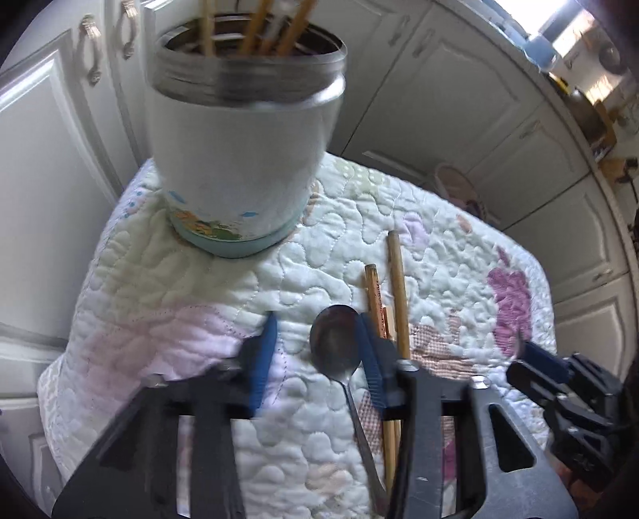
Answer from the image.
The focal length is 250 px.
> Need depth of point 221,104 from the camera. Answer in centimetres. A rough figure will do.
The depth is 6 cm.
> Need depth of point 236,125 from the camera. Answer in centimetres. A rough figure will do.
The depth is 7 cm.
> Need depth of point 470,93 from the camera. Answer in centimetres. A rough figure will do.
The depth is 49 cm.
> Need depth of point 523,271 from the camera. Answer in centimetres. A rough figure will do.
The depth is 26 cm.
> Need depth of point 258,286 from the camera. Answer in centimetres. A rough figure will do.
The depth is 16 cm.
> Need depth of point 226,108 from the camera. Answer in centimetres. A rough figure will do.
The depth is 6 cm.
